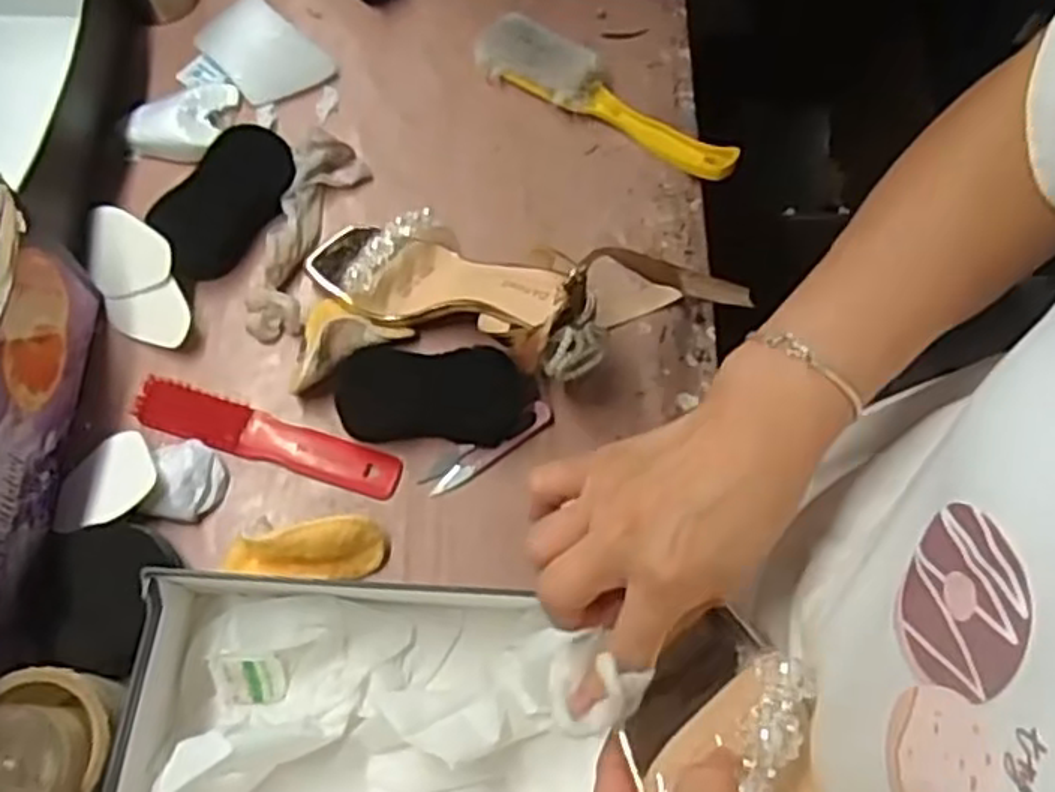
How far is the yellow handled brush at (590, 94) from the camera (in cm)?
73.3
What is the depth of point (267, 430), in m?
0.62
